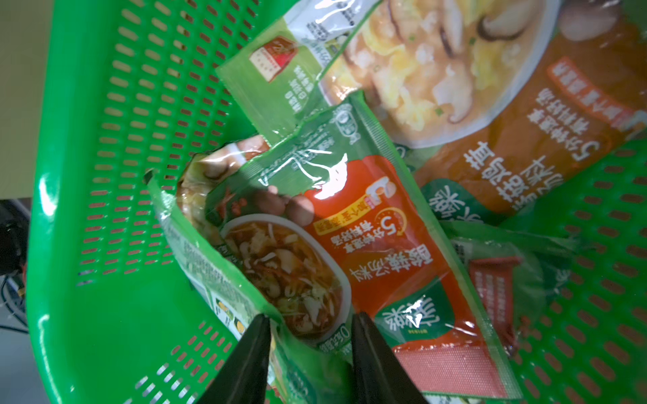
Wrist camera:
Q: Is it more than 2.3 inches from the camera to the condiment packets near <367, 245>?
A: Yep
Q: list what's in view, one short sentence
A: There are several food packets with soup pictures, a green perforated basket and dark gripper fingers.
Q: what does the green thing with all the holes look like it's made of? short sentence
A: It looks like it's made of plastic.
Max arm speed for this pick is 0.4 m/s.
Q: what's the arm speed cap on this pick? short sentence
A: The arm speed is capped at 0.4 m/s.
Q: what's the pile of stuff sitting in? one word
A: Basket
